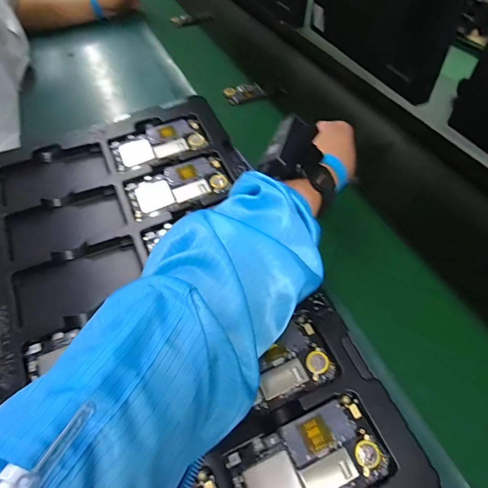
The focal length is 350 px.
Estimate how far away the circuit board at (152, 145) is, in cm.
49.5
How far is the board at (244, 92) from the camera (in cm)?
75.2
